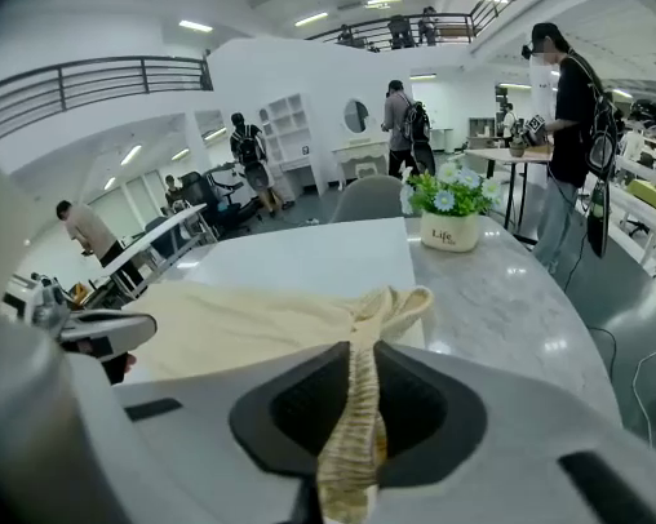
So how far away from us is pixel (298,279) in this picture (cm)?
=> Roughly 42.6 centimetres from the viewpoint.
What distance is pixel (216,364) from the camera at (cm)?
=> Estimated at 29.0 centimetres.
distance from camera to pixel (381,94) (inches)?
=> Its depth is about 98.9 inches.
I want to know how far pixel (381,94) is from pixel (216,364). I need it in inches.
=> My estimate is 151.3 inches.
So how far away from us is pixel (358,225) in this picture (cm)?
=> It's 54.9 centimetres away.
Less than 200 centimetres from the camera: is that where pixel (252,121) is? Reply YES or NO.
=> NO
